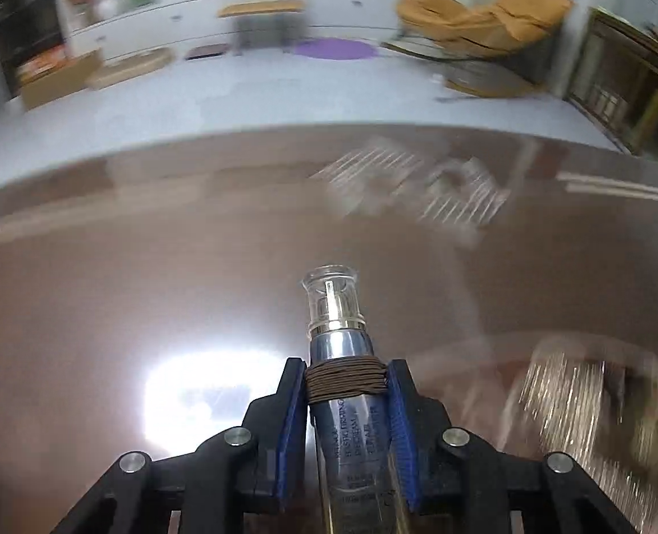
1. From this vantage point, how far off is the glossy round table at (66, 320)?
It's roughly 0.151 m from the lens.
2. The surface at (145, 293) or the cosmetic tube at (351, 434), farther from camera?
Looks like the surface at (145, 293).
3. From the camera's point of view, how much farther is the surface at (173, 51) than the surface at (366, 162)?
by 1.655 m
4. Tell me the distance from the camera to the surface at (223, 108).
That's 1.460 m.
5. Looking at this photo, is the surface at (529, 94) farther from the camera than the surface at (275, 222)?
Yes.
